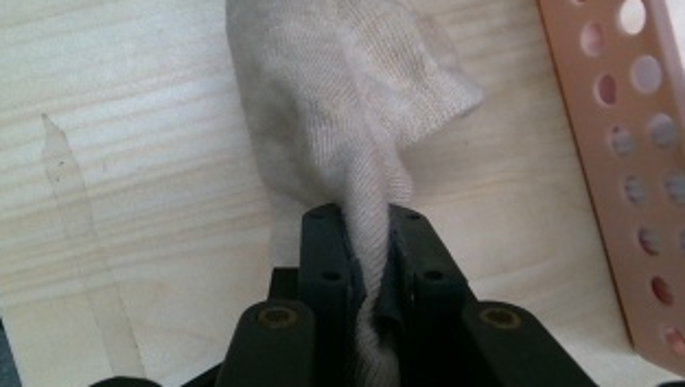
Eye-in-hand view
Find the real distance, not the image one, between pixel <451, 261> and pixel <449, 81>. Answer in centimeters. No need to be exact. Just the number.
6
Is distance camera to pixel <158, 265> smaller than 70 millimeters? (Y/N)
N.
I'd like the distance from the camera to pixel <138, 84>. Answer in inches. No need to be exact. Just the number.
6
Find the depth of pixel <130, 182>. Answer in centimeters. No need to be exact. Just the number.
15
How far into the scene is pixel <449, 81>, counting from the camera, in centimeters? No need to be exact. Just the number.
13
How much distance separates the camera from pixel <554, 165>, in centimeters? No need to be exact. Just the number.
16
